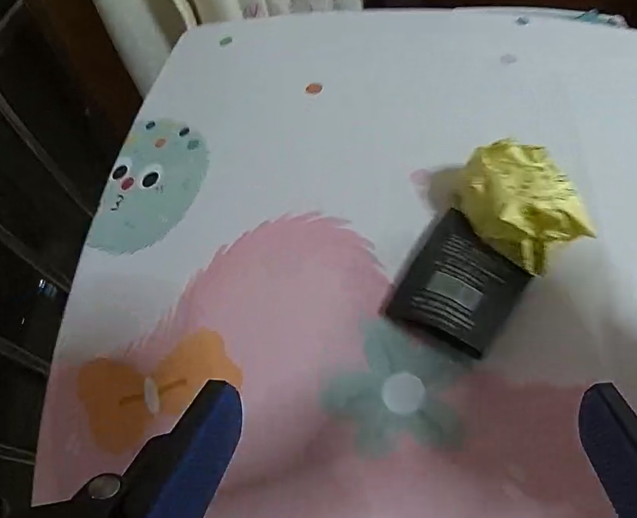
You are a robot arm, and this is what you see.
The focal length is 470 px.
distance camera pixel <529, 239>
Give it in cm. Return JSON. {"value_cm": 24.4}
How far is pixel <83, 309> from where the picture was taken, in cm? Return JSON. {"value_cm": 32.0}
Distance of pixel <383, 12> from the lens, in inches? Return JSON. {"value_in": 16.1}
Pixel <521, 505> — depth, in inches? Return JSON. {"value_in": 8.3}
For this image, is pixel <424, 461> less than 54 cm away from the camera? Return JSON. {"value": true}
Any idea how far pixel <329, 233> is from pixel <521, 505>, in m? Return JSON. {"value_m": 0.201}
